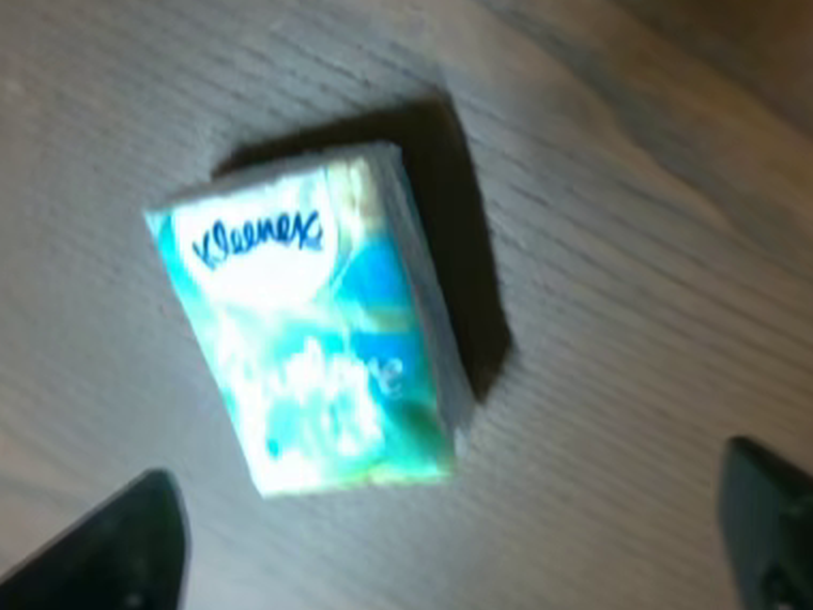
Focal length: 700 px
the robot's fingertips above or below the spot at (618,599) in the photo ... Above.
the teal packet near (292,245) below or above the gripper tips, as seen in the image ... Above.
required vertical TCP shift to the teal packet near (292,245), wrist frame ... Up 1.6 cm.
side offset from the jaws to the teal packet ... Left 2.7 cm.
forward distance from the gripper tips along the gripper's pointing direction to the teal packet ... 5.3 cm.
